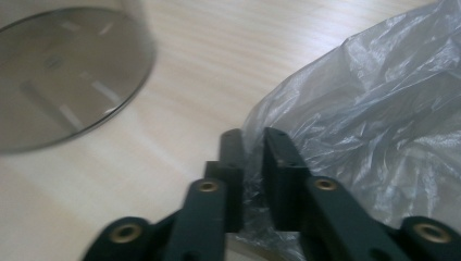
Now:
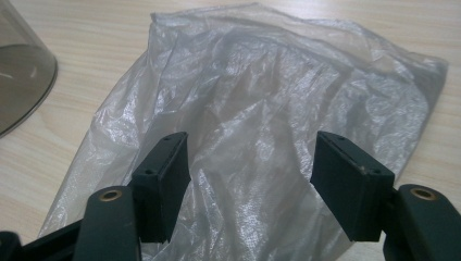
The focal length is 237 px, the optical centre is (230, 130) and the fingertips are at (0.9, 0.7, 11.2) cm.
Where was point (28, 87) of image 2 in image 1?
[125, 68]
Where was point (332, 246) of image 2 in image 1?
out of view
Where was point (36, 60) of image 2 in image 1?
[130, 31]
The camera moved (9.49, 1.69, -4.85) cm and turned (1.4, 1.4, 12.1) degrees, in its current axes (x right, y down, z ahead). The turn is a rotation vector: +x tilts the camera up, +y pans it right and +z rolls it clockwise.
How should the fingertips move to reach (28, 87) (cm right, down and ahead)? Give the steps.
Same point in image 1: (125, 68)
Lens distortion: small
Without the rotation = (125, 68) rotated by (-1.4, -1.4, -12.1) degrees = (108, 98)
Disparity in x = 108 − 28 = 80 px
Pixels from centre = 108 − 230 = -122 px
Depth = (focal length × move right − pixels from centre × move ahead) ÷ disparity = (237 × 9.49 − (-122) × (-4.85)) ÷ 80 = (2249.13 − 591.7) ÷ 80 = 1657.43 ÷ 80 = 20.7 cm
Right of the camera = (x − centre x) × depth ÷ focal length = (28 − 230) × 20.7 ÷ 237 = -17.6 cm
Down from the camera = (y − centre y) × depth ÷ focal length = (87 − 130) × 20.7 ÷ 237 = -3.8 cm
Offset = (right, down, depth) − fingertips = (-17.6, -3.8, 20.7) − (0.9, 0.7, 11.2) = (-18.5, -4.5, 9.5) cm
Between the fingers? no
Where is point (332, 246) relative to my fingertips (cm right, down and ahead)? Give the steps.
Same point in image 1: out of view, so can't triangulate
Depth by eye ≈ 12.1 cm
Right of the camera = (x − centre x) × depth ÷ focal length = (332 − 230) × 12.1 ÷ 237 = 5.2 cm
Down from the camera = (y − centre y) × depth ÷ focal length = (246 − 130) × 12.1 ÷ 237 = 5.9 cm
Offset = (right, down, depth) − fingertips = (5.2, 5.9, 12.1) − (0.9, 0.7, 11.2) = (4.3, 5.2, 0.9) cm
Between the fingers? no
